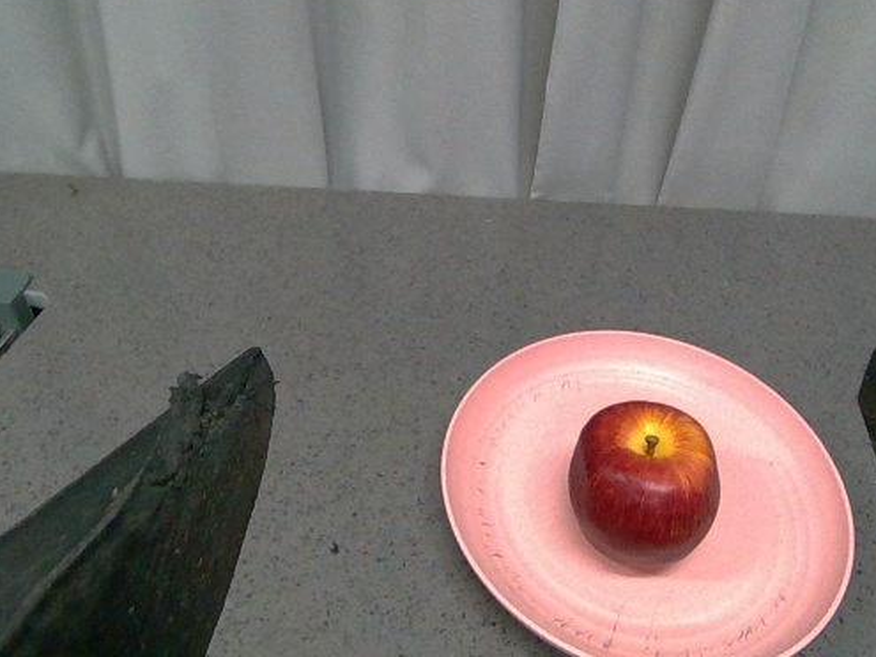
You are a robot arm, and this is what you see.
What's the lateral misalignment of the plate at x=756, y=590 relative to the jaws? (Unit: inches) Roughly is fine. right by 5 in
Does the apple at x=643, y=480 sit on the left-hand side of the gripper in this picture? nope
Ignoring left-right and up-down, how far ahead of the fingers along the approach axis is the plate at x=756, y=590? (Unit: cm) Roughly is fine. 15 cm
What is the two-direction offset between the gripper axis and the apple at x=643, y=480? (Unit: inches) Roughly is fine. right by 2 in, down by 8 in
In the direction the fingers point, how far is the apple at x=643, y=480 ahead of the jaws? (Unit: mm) 157 mm
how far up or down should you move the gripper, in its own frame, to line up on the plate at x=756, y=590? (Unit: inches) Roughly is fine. down by 11 in
